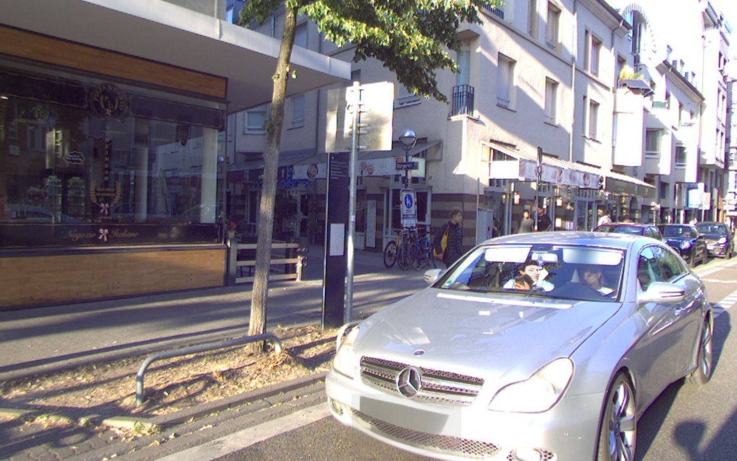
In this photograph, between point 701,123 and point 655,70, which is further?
point 701,123

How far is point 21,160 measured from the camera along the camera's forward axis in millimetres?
16411

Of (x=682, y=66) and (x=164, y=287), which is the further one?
(x=682, y=66)

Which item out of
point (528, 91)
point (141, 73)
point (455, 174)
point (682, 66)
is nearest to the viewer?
point (141, 73)

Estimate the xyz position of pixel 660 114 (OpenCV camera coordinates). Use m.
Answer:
(16.33, -6.29, 34.31)

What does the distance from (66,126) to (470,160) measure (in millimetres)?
12195

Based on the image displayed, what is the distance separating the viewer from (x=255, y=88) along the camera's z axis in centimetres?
1150

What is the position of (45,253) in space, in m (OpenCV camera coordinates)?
(-4.44, 0.31, 7.79)

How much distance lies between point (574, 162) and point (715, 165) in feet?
119

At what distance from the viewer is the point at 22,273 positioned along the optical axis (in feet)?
25.1

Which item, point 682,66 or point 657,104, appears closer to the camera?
point 657,104

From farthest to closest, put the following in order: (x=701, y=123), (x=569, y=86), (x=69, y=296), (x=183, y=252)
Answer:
1. (x=701, y=123)
2. (x=569, y=86)
3. (x=183, y=252)
4. (x=69, y=296)

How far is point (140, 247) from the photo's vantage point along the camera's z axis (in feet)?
29.5

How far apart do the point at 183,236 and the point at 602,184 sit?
1822 centimetres

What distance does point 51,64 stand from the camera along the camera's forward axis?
777cm

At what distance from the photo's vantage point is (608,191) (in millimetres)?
28203

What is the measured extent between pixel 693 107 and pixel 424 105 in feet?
107

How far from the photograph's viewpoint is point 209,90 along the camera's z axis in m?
9.99

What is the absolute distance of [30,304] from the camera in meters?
7.72

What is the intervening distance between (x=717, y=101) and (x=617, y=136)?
908 inches

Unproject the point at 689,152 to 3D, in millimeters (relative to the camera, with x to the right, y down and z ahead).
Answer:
(21580, -5073, 41412)

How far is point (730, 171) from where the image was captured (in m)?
57.3

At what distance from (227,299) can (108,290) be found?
1776 mm
